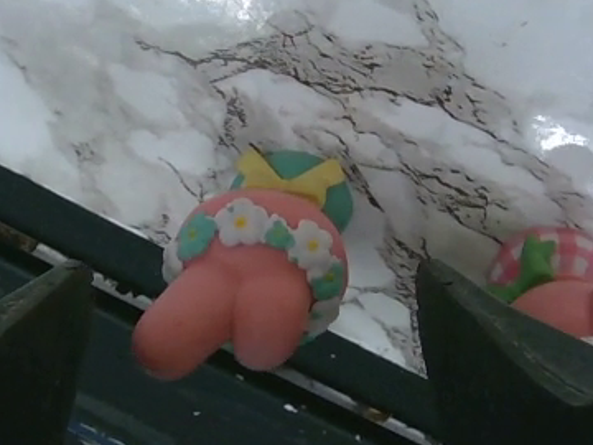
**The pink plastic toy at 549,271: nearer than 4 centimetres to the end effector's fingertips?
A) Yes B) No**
B) No

